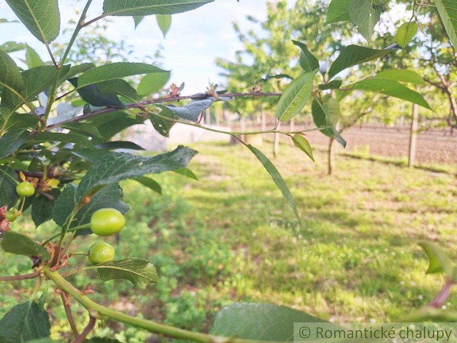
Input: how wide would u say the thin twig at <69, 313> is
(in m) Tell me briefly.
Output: 0.003 m or so.
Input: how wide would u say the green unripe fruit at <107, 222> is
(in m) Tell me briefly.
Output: 0.013 m or so.
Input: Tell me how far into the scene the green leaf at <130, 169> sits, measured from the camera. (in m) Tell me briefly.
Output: The camera is 0.199 m from the green leaf at <130, 169>.
